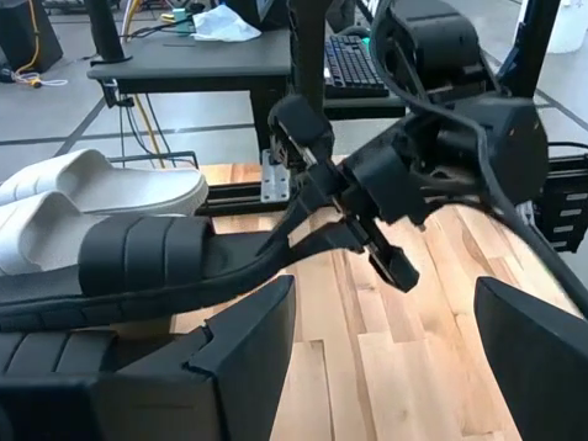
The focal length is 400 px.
If I tell someone to run a cable straight from the camera to one object, which needs less cable, the textured footbed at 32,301 or the white slide at 109,190? the textured footbed
A tight bounding box around the black slide at 162,269 must grow to also include the textured footbed. Which side edge has to be pushed outward, the right or left one? left
If the two were slid sideways, each keeping its distance from the camera, until they overlapped in the picture, which of the textured footbed or the white slide at 109,190 would be on top? the textured footbed
If a strip of tape covers one side edge of the picture far enough to hide the black slide at 162,269 but not the textured footbed, which edge is it on: right or left? right
After spinning the image half a turn, is the white slide at 109,190 on the left-hand side? no
To turn away from the white slide at 109,190, should the wrist camera pan right or left? right
